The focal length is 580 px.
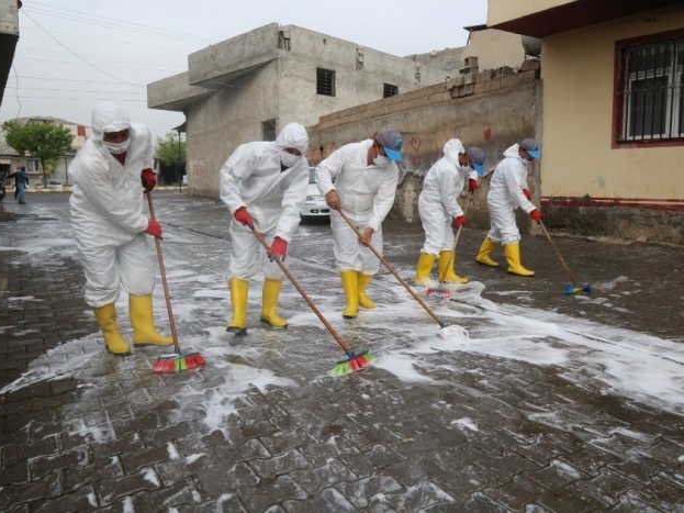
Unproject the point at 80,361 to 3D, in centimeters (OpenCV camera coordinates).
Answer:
(-163, 66, 361)

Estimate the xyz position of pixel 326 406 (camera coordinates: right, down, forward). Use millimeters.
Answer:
(-78, 759, 2918)

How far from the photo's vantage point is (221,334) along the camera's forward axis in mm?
4241

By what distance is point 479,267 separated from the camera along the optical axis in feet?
24.5

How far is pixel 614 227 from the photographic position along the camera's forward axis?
8.57 meters

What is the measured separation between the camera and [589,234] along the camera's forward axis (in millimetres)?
8927

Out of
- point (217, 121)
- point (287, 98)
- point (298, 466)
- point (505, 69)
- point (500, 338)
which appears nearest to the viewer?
point (298, 466)

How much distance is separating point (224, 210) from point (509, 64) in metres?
10.8

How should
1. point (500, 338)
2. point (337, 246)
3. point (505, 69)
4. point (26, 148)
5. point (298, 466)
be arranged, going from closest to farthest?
point (298, 466) → point (500, 338) → point (337, 246) → point (505, 69) → point (26, 148)

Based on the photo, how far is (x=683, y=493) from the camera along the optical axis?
213 centimetres

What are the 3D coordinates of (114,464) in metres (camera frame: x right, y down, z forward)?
(-0.92, 0.84, 2.33)

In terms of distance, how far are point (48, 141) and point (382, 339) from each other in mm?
44095

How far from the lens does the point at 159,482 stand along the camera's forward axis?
2.19m

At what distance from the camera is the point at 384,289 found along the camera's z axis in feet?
19.9

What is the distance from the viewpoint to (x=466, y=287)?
6.13 metres

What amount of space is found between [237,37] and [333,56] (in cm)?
364

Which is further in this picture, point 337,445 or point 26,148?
point 26,148

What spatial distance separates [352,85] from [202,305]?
1921 cm

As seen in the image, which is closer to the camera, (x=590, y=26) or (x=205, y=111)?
(x=590, y=26)

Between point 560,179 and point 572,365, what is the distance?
636cm

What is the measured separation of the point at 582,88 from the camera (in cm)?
882

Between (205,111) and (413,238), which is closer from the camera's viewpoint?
(413,238)

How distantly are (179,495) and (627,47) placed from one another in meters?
8.67
